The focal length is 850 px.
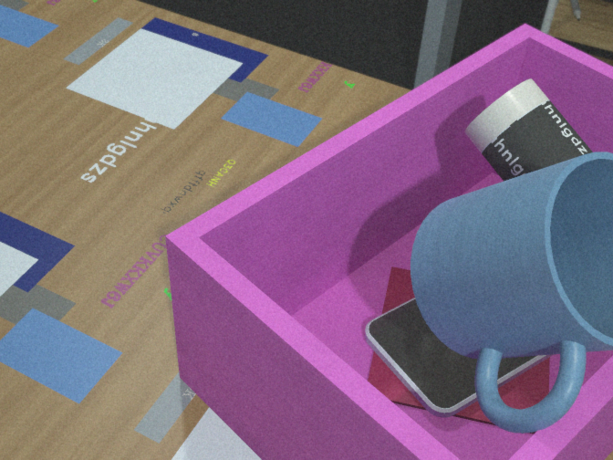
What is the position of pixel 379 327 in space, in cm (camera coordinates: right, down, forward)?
(4.5, 5.9, 51.9)

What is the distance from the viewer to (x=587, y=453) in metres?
0.41

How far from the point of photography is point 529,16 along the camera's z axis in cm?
242.6

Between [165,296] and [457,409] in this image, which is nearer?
[457,409]

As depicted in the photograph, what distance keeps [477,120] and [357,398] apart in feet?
0.60

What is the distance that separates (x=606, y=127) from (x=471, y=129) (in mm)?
128

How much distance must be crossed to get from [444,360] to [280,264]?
11.3cm

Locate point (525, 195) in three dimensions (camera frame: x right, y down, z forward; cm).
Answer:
(9.0, -1.4, 35.0)

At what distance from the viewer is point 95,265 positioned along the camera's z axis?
1.841 ft

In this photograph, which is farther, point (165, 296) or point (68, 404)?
point (165, 296)

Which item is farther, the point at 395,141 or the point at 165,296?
the point at 165,296

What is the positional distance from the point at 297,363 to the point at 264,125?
1.091 ft

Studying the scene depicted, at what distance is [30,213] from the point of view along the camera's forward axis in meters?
0.59

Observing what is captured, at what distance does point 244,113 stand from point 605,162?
0.37m

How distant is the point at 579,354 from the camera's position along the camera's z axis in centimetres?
34.3

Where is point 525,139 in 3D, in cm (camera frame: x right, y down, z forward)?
(11.6, -4.8, 45.4)

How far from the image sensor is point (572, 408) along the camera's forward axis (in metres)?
0.36

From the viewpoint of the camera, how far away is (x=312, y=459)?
41.5 cm

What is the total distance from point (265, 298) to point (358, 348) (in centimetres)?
14.4

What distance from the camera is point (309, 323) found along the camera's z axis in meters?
0.53

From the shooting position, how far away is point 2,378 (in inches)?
19.47
